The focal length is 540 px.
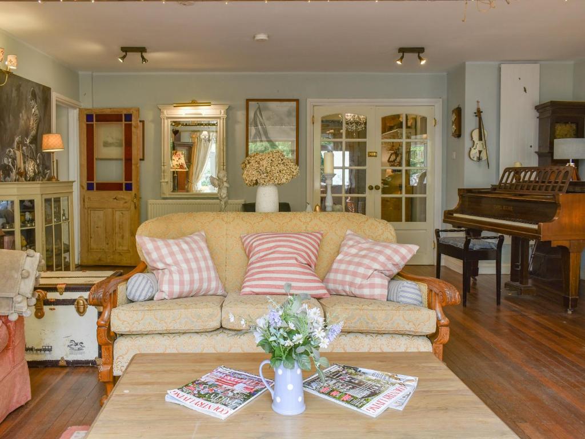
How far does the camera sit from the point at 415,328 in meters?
2.68

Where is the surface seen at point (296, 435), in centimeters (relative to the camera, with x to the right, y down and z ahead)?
(1, 59, 149)

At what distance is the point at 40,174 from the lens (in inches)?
227

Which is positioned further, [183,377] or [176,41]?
[176,41]

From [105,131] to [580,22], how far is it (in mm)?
5479

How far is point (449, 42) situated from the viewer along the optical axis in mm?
5457

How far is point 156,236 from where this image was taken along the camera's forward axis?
328 centimetres

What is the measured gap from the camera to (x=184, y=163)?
7.12 meters

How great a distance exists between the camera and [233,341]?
2.68m

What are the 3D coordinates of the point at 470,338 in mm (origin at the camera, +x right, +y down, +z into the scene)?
(1252, 834, 3828)

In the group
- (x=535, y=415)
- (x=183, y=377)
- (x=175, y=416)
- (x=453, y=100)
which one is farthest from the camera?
(x=453, y=100)

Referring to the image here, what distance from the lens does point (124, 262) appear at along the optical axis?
702 centimetres

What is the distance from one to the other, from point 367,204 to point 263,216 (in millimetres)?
3962

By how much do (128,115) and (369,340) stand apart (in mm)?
5364

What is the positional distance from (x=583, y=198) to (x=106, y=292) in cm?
367

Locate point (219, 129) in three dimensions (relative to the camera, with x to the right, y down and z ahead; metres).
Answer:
(-0.95, -1.16, 7.04)

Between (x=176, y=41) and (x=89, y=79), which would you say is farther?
(x=89, y=79)

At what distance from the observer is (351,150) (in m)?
7.18

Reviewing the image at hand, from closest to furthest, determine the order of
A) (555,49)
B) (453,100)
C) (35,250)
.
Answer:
(35,250), (555,49), (453,100)

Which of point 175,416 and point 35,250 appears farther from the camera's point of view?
point 35,250

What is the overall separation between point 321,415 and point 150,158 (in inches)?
237

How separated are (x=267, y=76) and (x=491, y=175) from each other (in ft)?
10.0

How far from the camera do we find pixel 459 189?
5.72m
